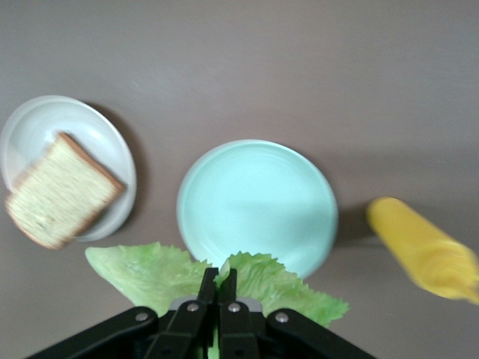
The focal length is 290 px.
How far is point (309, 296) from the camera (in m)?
0.16
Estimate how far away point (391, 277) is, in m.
0.39
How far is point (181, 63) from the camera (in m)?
0.37
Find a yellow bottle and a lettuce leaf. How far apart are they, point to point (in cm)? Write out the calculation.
Yellow bottle: at (438, 263), depth ≈ 22.2 cm
Lettuce leaf: at (153, 274), depth ≈ 15.2 cm
Offset in the image plane ≈ 19.9 cm
Depth offset = 22.2 - 15.2 = 7.0 cm
Total distance = √(offset in the image plane² + depth offset²) = √(19.9² + 7.0²) = 21.1 cm
